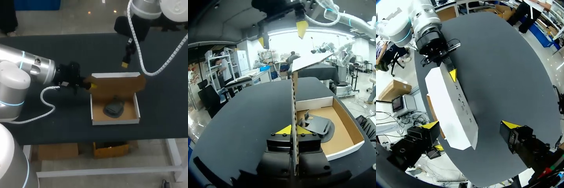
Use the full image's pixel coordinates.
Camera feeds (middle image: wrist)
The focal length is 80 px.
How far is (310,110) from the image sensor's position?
286 mm

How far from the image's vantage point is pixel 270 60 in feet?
14.64

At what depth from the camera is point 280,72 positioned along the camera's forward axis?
416.3cm

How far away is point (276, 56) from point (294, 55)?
125.1cm

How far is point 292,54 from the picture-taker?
3692 millimetres

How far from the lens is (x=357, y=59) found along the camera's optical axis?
129.27 inches

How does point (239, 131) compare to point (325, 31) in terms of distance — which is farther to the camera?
point (325, 31)

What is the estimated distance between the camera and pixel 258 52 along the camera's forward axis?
14.222 feet

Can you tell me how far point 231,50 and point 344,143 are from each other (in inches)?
160.26

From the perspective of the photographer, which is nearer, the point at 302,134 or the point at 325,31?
the point at 302,134

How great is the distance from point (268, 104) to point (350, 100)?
71.75 inches

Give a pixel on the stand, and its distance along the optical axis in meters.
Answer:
(319,125), 0.198 meters

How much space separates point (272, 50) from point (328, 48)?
12.543ft

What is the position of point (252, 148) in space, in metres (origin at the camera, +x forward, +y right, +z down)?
(0.183, -0.089, 0.151)

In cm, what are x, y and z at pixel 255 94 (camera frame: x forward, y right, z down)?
(55.0, -18.3, 0.0)

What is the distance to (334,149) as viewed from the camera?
0.426ft

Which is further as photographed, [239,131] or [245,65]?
[245,65]

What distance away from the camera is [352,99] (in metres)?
1.36

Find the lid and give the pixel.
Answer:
(293, 98)
